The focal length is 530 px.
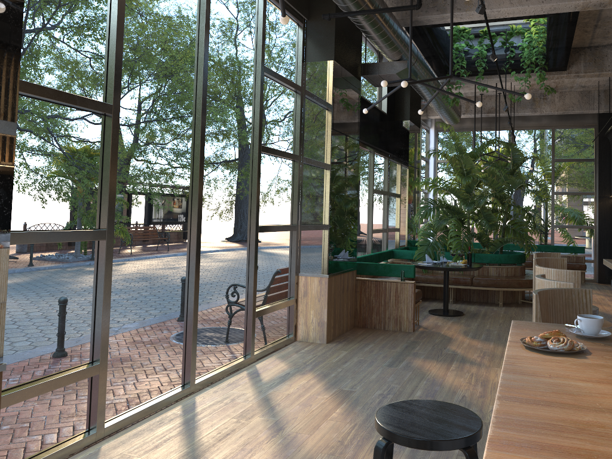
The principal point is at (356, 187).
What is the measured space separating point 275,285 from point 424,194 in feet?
27.2

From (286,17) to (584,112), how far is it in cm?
1081

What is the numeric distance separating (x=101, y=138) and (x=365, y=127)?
17.2 feet

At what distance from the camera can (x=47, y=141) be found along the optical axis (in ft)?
10.1

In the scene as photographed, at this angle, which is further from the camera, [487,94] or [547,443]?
[487,94]

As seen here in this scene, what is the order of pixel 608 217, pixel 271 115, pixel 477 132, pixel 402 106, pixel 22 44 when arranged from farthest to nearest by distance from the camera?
1. pixel 477 132
2. pixel 608 217
3. pixel 402 106
4. pixel 271 115
5. pixel 22 44

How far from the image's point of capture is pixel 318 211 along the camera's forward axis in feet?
20.2

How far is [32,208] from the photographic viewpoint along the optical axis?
298cm

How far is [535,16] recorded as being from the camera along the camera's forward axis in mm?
6737

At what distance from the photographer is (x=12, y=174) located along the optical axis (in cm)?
239

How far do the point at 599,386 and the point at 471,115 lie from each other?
1203 centimetres

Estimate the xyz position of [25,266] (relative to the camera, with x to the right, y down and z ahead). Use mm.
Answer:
(-1833, 442, 2937)

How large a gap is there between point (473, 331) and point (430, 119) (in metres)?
7.80

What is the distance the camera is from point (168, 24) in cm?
407

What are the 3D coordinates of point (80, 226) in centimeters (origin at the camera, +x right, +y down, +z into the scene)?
(-171, 24, 329)

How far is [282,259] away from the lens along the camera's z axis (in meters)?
5.96

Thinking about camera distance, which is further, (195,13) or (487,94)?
(487,94)

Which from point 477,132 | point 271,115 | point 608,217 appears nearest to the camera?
point 271,115

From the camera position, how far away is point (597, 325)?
191 cm

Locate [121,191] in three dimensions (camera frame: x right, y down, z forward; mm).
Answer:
(-1603, 31, 3620)

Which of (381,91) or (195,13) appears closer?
(195,13)

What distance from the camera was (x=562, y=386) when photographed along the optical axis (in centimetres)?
136

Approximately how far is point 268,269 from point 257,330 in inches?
25.0
